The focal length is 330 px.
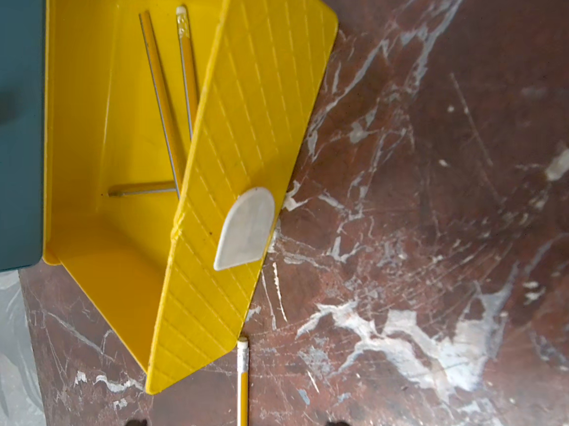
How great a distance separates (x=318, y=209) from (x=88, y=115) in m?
0.214

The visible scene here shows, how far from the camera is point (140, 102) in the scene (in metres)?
0.253

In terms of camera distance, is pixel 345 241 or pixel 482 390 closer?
pixel 482 390

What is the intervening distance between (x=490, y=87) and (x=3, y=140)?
242 mm

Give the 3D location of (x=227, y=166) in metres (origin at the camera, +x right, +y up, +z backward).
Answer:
(-0.025, 0.018, -0.142)

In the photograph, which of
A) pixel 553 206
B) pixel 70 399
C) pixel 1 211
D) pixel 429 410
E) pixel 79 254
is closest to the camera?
pixel 553 206

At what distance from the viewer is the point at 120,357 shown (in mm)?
315

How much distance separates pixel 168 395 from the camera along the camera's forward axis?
0.267m

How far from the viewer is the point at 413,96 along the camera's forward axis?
0.489 ft

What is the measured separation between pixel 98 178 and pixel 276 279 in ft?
0.662

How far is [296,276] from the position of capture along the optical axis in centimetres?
18.6

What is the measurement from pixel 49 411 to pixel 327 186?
606mm

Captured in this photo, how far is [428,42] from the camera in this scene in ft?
0.476

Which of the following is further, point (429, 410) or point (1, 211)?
point (1, 211)

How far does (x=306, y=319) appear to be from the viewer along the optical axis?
0.599ft

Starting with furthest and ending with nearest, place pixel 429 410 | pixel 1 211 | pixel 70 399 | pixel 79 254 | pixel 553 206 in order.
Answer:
1. pixel 70 399
2. pixel 79 254
3. pixel 1 211
4. pixel 429 410
5. pixel 553 206

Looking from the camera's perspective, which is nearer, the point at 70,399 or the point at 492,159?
the point at 492,159

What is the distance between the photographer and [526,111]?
129mm

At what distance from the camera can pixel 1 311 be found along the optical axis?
1.785ft

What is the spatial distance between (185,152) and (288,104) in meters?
0.099

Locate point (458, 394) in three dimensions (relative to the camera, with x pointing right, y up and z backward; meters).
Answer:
(0.069, -0.069, -0.142)

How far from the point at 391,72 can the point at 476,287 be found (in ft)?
0.286

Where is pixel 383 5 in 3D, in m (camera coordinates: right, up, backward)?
(0.039, 0.080, -0.154)
